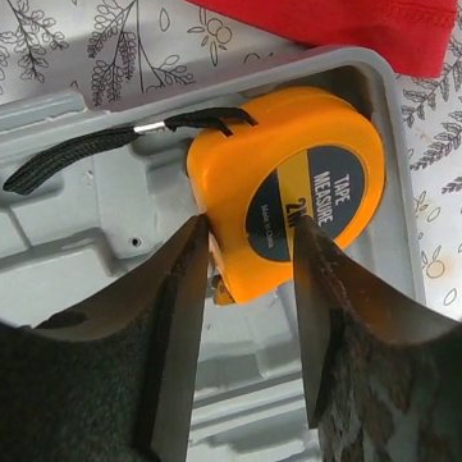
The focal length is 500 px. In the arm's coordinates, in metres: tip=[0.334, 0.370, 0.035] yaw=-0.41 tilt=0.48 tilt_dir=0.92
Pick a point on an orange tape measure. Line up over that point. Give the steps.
Orange tape measure: at (287, 187)
Going straight down, the gripper lands at: (250, 223)
Offset right in the image ≈ 0.010 m
Offset up in the image ≈ 0.012 m
Image right, in the arm's axes = (cos(yaw), sin(yaw)) = (cos(-0.41), sin(-0.41)) = (0.917, -0.399)
Image up, in the arm's axes = (-sin(yaw), cos(yaw)) = (0.399, 0.917)
Move = offset right · image right + offset up · image up = 0.010 · (0.917, -0.399) + 0.012 · (0.399, 0.917) = (0.014, 0.007) m
New position = tip + move = (0.334, 0.370) + (0.014, 0.007) = (0.348, 0.377) m
Distance to move = √(0.014² + 0.007²) = 0.016 m
Lined up to begin with (within 0.02 m)? 0.016 < 0.02, so yes
